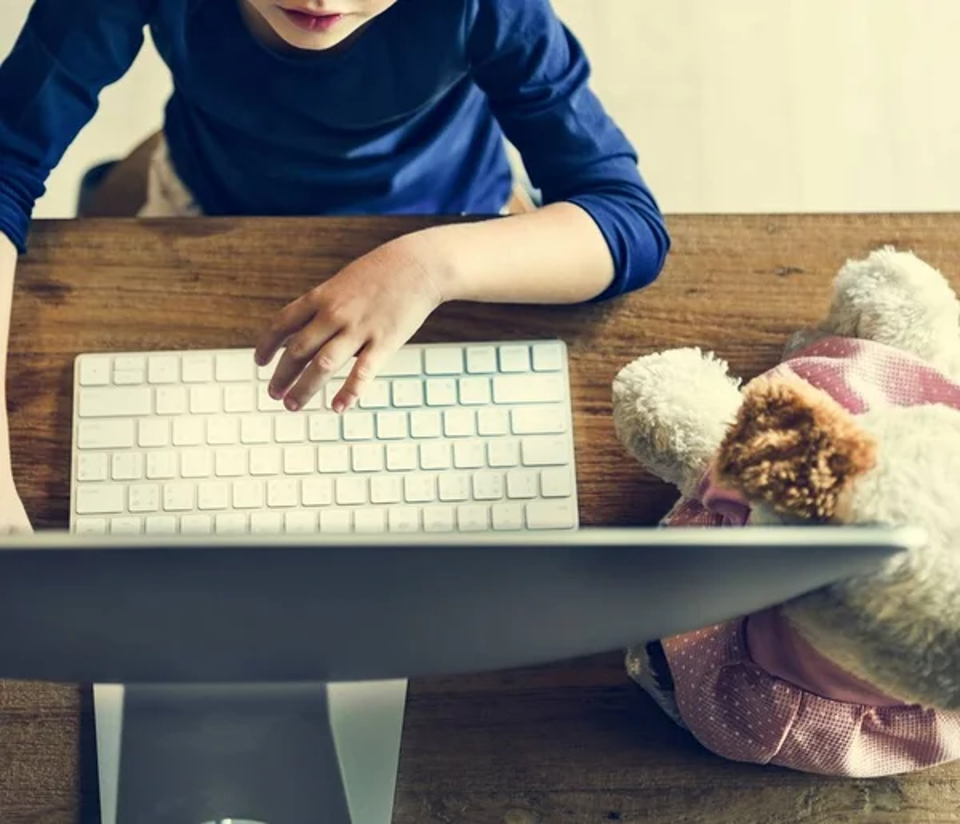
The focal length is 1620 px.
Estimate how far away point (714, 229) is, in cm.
97.7
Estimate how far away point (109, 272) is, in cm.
95.3
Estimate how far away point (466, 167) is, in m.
1.12
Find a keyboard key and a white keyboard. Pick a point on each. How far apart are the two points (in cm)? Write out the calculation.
Keyboard key: at (116, 402), depth ~ 91.5 cm
White keyboard: at (316, 452), depth ~ 90.8 cm
Offset in the image plane ~ 11.7 cm
Depth offset = 91.5 - 90.8 = 0.7 cm
Straight-line distance = sqrt(offset in the image plane**2 + depth offset**2) = sqrt(11.7**2 + 0.7**2) = 11.7 cm
